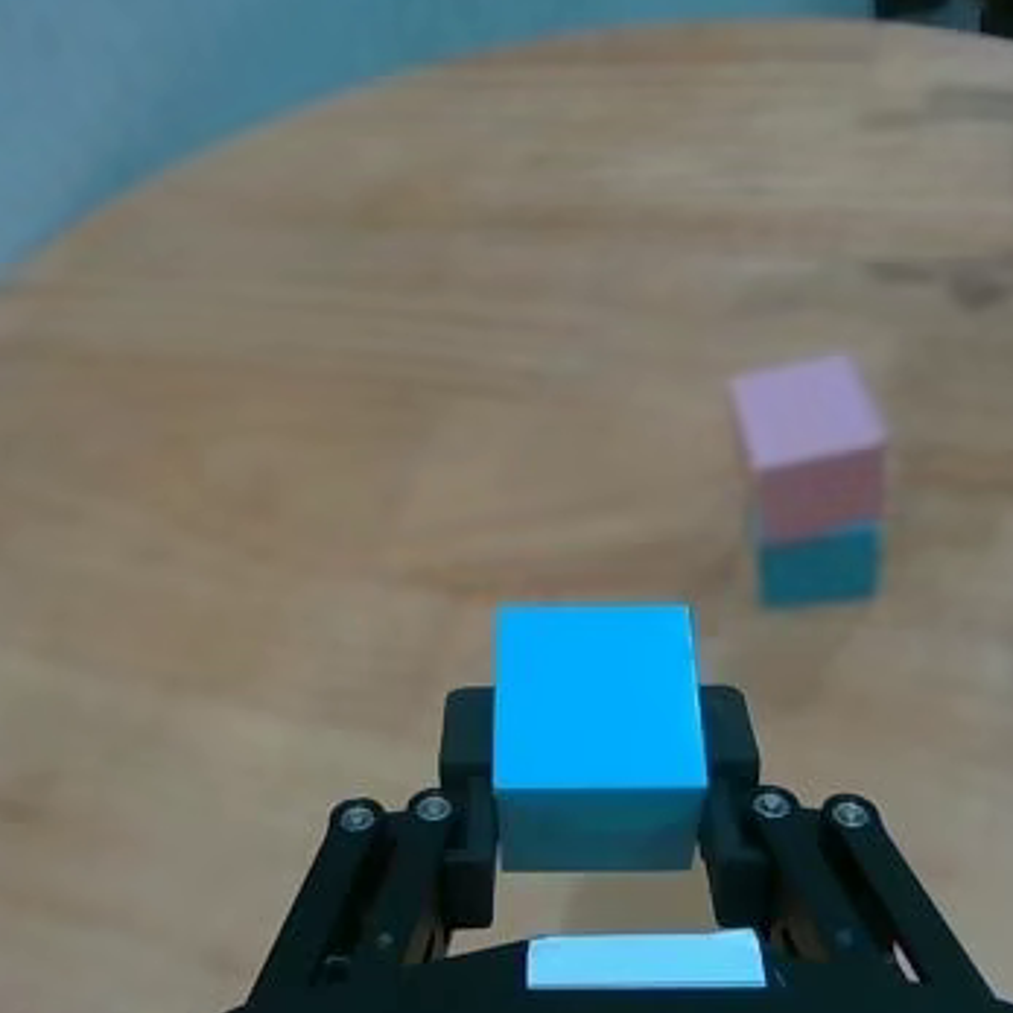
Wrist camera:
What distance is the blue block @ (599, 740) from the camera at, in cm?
16.1 cm
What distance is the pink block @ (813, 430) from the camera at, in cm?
26.3 cm
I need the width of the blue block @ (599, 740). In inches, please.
1.2 in
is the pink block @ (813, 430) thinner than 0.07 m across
yes
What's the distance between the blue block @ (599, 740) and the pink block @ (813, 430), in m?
0.124 m
